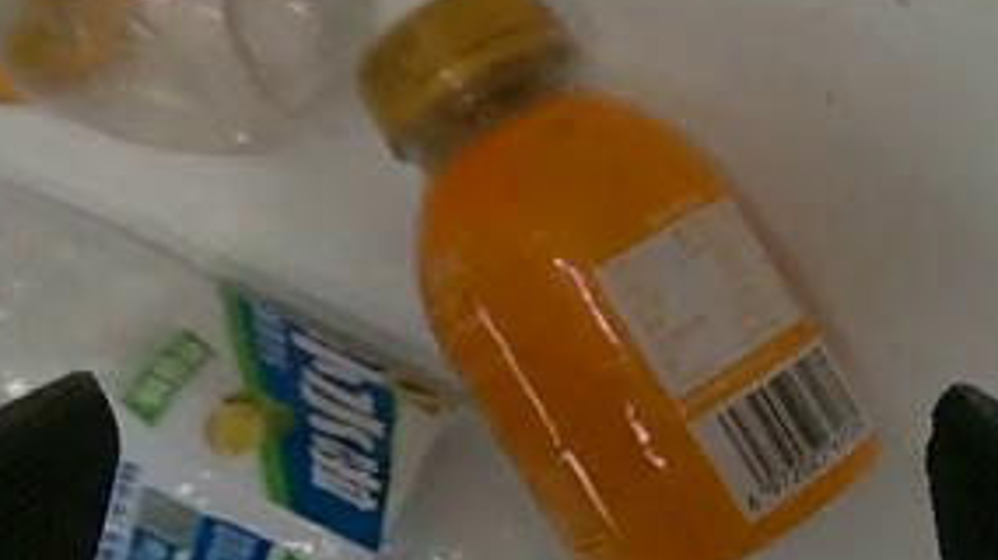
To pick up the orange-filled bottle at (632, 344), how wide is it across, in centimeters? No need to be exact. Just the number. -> 6
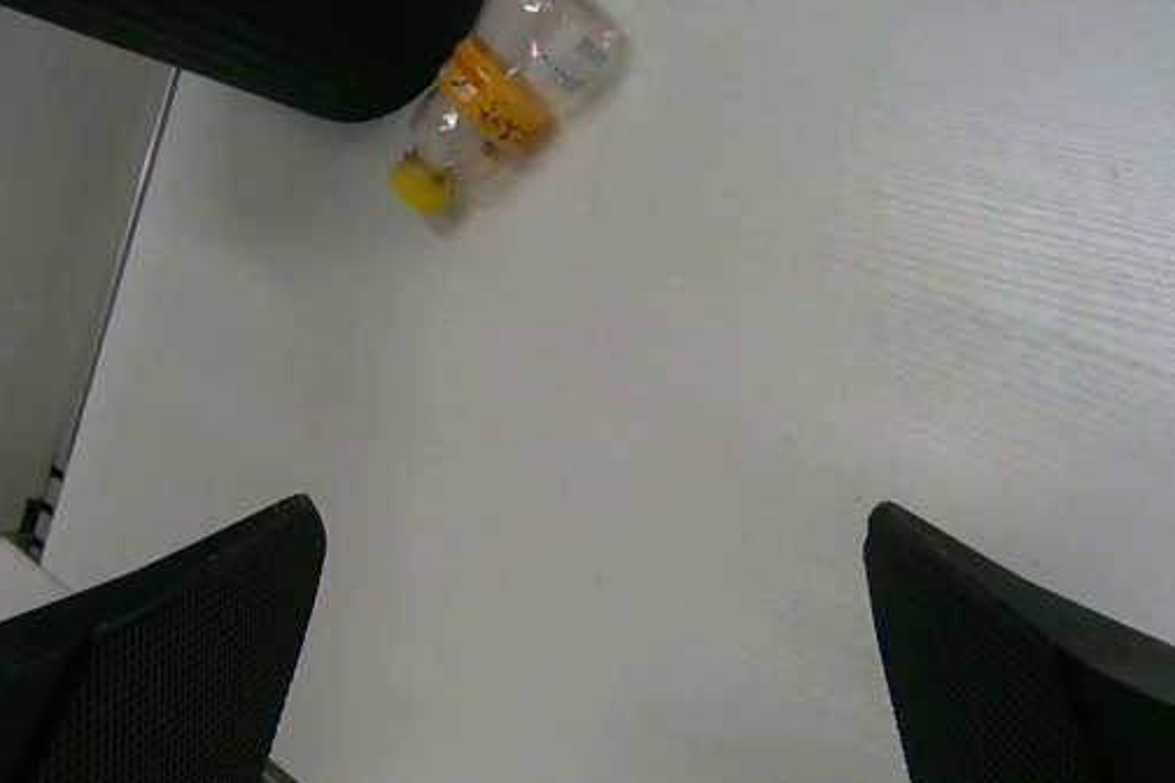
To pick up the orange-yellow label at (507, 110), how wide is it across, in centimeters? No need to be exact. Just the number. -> 3
